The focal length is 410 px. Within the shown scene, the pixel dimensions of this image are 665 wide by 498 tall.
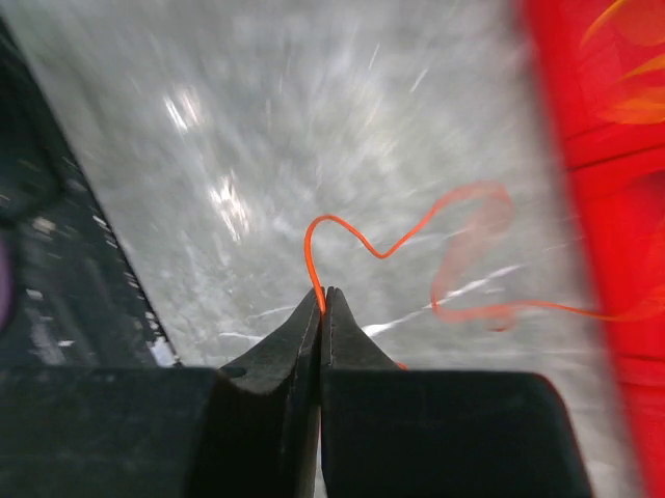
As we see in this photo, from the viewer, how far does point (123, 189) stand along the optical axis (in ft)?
0.81

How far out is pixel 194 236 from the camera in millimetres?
248

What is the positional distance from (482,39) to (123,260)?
0.25 meters

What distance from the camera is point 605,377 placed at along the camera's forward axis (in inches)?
9.91

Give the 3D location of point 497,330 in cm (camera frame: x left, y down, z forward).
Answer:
(-9.6, 5.1, 25.0)

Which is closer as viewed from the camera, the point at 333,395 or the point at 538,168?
the point at 333,395

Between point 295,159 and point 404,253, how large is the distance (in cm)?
8.7

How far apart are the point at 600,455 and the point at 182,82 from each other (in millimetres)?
347

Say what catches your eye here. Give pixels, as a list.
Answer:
- thin orange strand [310, 250]

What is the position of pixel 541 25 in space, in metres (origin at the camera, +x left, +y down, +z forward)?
(-0.103, -0.113, 0.206)

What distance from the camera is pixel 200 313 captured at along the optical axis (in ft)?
0.82

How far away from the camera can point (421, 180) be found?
0.800 ft

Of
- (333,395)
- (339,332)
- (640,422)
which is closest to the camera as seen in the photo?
(333,395)

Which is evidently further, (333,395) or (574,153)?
(574,153)

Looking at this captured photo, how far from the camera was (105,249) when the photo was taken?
24.7 centimetres

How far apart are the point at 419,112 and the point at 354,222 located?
75mm

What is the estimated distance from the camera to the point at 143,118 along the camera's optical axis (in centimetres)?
24.3

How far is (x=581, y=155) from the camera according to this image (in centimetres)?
20.7
